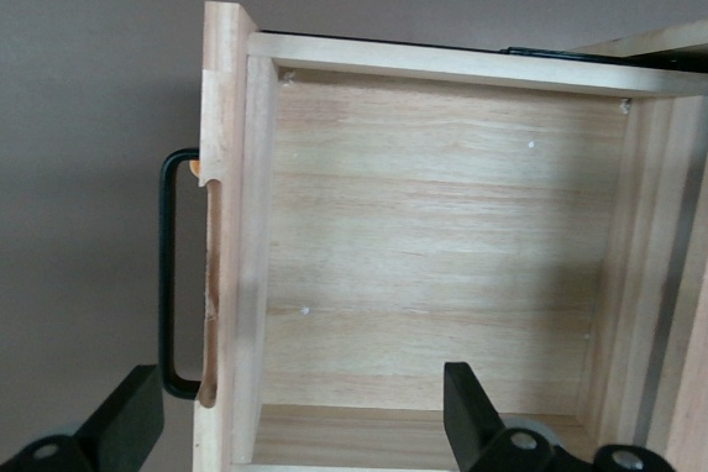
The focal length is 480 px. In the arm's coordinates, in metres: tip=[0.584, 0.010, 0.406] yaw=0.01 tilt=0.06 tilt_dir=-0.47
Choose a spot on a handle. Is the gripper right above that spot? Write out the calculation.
Handle: pixel (181, 388)
Where the gripper would land: (303, 215)
Offset right in the image ≈ -0.083 m
Offset up in the image ≈ -0.103 m
Image right, in the arm's axes = (cos(yaw), sin(yaw)) = (cos(0.01), sin(0.01)) = (1.000, 0.010)
Image up, in the arm's axes = (-sin(yaw), cos(yaw)) = (-0.010, 1.000)
Move = offset right × image right + offset up × image up = -0.083 × (1.000, 0.010) + (-0.103) × (-0.010, 1.000) = (-0.082, -0.104) m
Goal = tip + move = (0.584, 0.010) + (-0.082, -0.104) = (0.502, -0.094) m
Distance to move = √((-0.082)² + (-0.104)²) = 0.132 m
Lined up (within 0.02 m)? 0.132 ≥ 0.02, so no
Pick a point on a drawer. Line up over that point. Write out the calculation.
Drawer: pixel (423, 206)
Where the gripper would land: (303, 215)
Offset right in the image ≈ 0.089 m
Offset up in the image ≈ 0.004 m
Image right, in the arm's axes = (cos(yaw), sin(yaw)) = (cos(0.01), sin(0.01)) = (1.000, 0.010)
Image up, in the arm's axes = (-sin(yaw), cos(yaw)) = (-0.010, 1.000)
Move = offset right × image right + offset up × image up = 0.089 × (1.000, 0.010) + 0.004 × (-0.010, 1.000) = (0.089, 0.005) m
Goal = tip + move = (0.584, 0.010) + (0.089, 0.005) = (0.673, 0.015) m
Distance to move = √(0.089² + 0.005²) = 0.089 m
Lined up before moving (within 0.02 m)? 0.089 ≥ 0.02, so no
